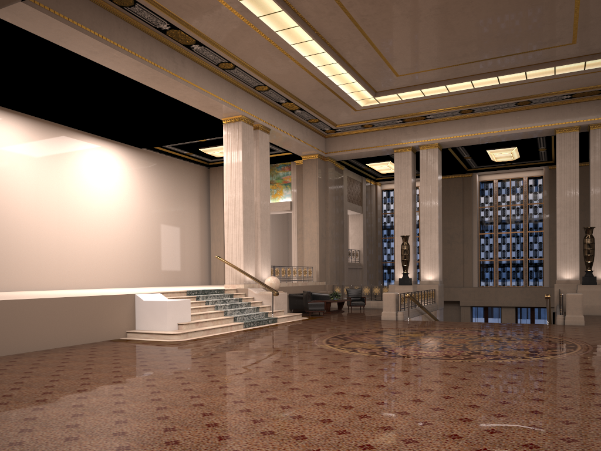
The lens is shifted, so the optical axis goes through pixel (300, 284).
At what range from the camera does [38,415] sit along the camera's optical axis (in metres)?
5.01

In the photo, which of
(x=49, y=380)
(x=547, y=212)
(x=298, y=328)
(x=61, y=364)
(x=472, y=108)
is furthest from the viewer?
(x=547, y=212)

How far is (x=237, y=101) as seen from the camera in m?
15.7

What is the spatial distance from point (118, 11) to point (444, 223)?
746 inches

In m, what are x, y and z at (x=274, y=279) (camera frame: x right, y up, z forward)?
(-0.81, 0.16, 15.99)

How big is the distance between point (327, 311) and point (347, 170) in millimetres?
8929

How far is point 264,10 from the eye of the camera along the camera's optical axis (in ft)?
38.1

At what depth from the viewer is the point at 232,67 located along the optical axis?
14.6 metres

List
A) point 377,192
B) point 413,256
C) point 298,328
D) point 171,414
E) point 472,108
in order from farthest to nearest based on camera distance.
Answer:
point 377,192, point 413,256, point 472,108, point 298,328, point 171,414

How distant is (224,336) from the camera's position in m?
11.5

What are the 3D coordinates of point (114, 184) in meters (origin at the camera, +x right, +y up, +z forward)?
(-6.79, 3.65, 18.84)

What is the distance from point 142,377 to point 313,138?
15.7m

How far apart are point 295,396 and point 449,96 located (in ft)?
48.5

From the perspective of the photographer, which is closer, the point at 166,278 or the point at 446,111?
the point at 446,111

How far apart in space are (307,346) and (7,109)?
39.7ft

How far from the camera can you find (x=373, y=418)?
4.75 meters

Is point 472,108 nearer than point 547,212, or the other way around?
point 472,108

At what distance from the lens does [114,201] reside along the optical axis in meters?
18.8

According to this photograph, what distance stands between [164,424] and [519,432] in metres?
3.05

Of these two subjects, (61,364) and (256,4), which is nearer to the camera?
(61,364)

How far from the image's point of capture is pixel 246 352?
356 inches

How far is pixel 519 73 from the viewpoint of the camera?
1542 cm

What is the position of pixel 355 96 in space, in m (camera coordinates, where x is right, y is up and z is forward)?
(1.85, 6.29, 17.28)
